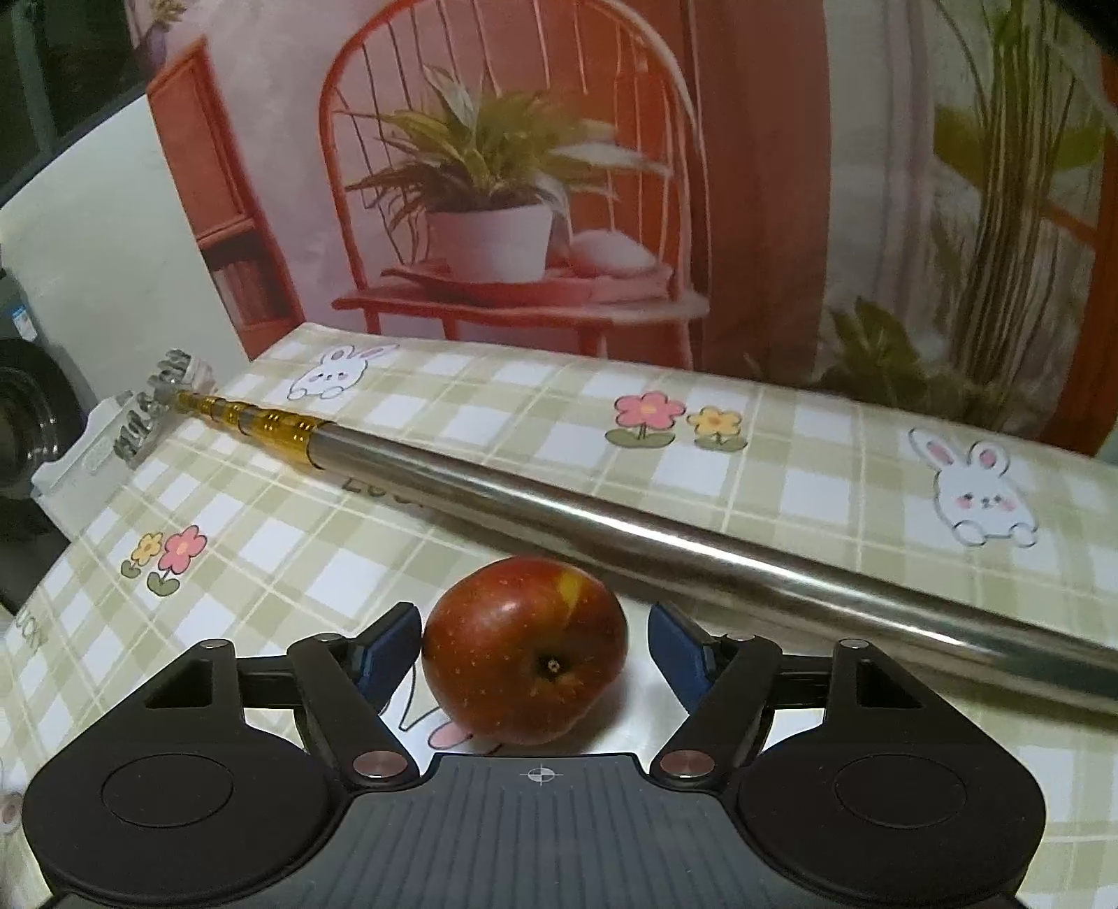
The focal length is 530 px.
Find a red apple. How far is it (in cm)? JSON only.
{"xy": [524, 647], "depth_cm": 14.6}
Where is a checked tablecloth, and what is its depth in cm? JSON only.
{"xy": [768, 433], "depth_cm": 26.7}
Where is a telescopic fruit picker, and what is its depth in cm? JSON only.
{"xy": [629, 521], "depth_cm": 20.3}
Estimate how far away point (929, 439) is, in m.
0.244
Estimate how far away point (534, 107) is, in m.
0.373
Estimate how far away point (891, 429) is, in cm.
25.6
